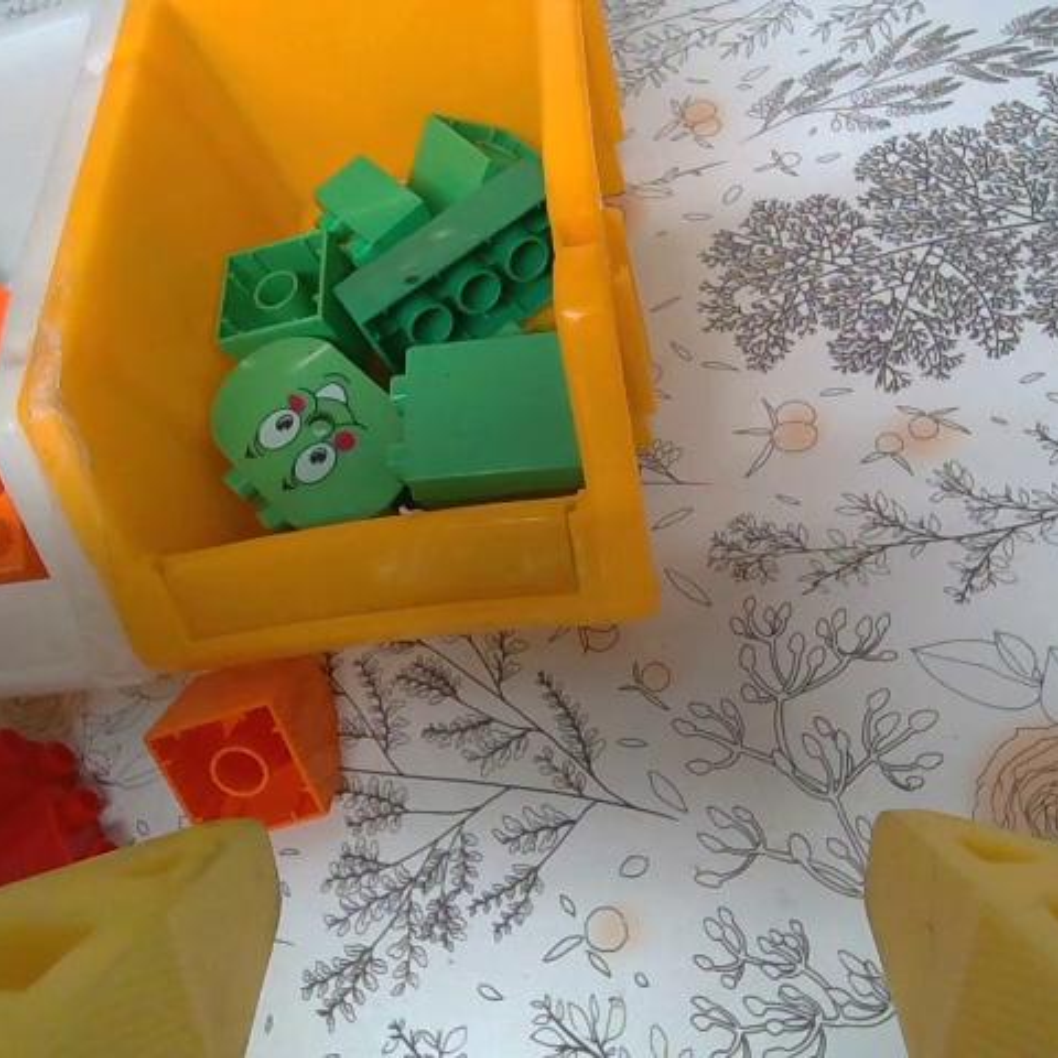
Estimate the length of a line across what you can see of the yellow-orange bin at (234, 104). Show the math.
True size ≈ 12.6 cm
Edge pixels: (37, 335), (641, 328)
Size in pixels = √((641 − 37)² + (335 − 328)²) = 604 px
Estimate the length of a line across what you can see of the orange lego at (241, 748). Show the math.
True size ≈ 4.0 cm
Edge pixels: (156, 763), (337, 733)
Size in pixels = √((337 − 156)² + (763 − 733)²) = 183 px
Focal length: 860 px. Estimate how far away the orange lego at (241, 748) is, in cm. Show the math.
Distance = focal length × true size / size in pixels = 860 × 4.0 / 183 = 18.8 cm
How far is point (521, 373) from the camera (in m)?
0.182
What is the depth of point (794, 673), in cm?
19.2
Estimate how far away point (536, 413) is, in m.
0.179
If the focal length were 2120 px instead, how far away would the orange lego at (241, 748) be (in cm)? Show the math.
Distance = focal length × true size / size in pixels = 2120 × 4.0 / 183 = 46.3 cm
